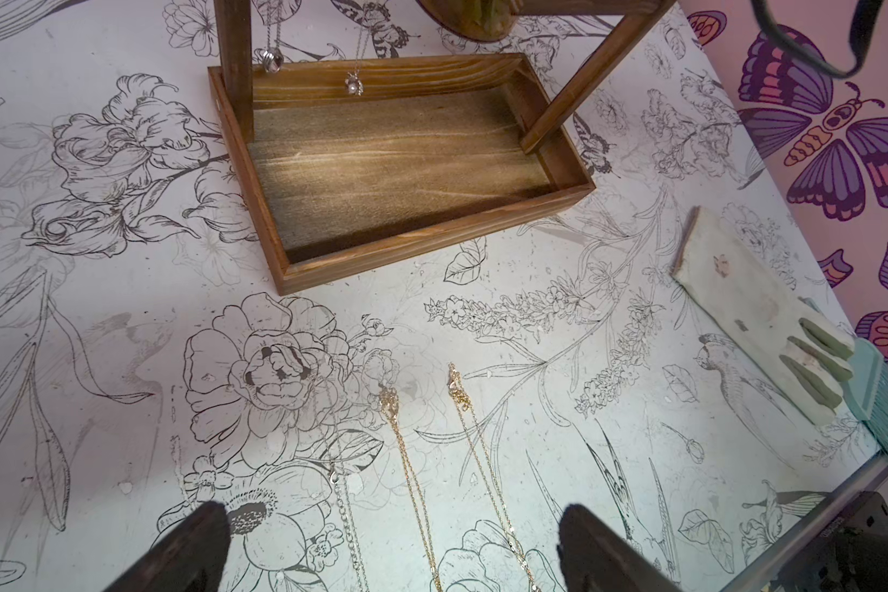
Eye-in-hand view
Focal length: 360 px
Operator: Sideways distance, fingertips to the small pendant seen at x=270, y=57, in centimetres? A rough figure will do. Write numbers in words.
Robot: Eight centimetres left
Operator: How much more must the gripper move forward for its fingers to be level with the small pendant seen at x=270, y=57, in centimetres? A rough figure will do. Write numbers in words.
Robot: Twenty-two centimetres
